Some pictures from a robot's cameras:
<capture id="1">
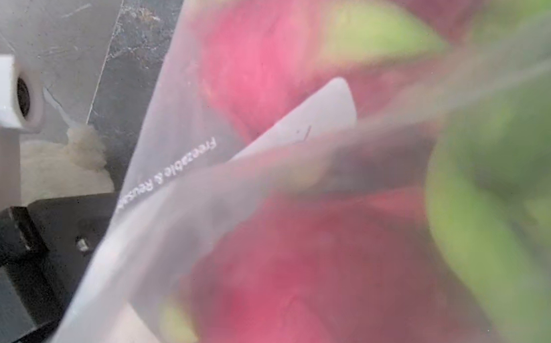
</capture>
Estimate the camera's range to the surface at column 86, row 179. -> I'd say 393 millimetres.
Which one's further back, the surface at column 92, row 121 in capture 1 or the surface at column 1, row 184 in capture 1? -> The surface at column 92, row 121 in capture 1 is further away.
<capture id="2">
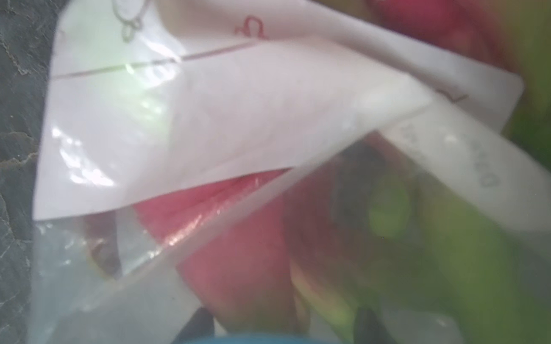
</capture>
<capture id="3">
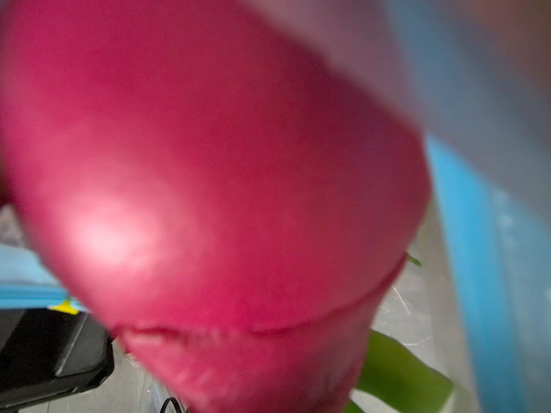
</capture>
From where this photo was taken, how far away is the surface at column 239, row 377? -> About 62 millimetres.
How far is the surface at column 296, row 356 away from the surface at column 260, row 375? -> They're about 11 millimetres apart.
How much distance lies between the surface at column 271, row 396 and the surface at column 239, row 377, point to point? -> They're about 10 millimetres apart.
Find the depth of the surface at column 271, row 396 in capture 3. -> That's 63 millimetres.
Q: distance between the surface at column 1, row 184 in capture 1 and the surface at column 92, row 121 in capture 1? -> I get 250 millimetres.
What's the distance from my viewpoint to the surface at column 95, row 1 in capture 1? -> Around 510 millimetres.
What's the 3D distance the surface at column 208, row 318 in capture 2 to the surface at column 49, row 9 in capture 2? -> roughly 213 millimetres
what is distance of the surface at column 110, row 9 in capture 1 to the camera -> Maybe 520 millimetres.
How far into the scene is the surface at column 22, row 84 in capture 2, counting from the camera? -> 194 millimetres.
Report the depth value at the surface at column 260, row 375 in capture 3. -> Around 62 millimetres.
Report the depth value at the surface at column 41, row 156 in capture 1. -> Estimated at 388 millimetres.
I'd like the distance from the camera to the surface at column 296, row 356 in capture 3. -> Its depth is about 66 millimetres.
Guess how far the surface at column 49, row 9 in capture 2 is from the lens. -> Somewhere near 187 millimetres.
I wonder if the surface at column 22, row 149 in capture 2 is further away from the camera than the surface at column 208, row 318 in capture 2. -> yes
